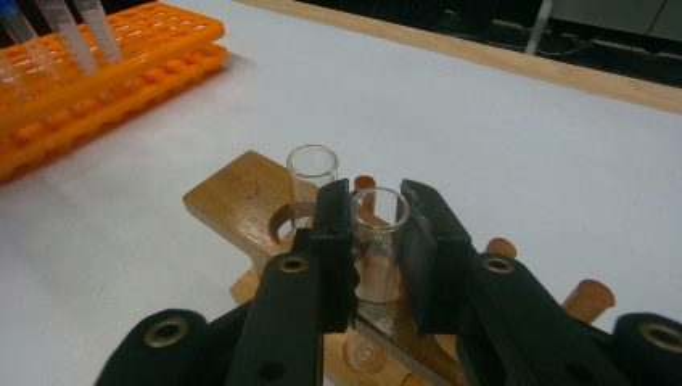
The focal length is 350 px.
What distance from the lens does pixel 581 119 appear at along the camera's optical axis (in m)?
0.30

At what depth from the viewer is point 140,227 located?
0.23 metres

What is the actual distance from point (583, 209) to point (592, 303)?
0.16 meters

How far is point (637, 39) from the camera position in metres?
1.66

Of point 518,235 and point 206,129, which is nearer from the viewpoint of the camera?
point 518,235

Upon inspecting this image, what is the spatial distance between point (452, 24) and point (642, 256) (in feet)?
6.73

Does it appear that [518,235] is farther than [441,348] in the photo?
Yes

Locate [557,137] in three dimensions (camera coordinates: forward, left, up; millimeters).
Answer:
(281, -176, 45)

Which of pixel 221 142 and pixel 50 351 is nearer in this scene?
pixel 50 351

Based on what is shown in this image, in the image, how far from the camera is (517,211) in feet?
0.75

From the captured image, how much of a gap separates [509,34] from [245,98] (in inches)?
77.78

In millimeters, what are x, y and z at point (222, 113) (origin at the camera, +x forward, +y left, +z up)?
(319, 108, 72)

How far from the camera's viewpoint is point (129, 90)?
12.23 inches

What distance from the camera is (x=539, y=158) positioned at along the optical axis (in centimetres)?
26.4

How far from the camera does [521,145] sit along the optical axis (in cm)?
27.6

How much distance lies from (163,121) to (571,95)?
37.6 centimetres

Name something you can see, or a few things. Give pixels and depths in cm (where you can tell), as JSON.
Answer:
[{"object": "brown wooden rack", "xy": [242, 209], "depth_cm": 12.3}, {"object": "clear glass test tube", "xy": [378, 248]}]

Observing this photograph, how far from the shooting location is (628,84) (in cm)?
37.2
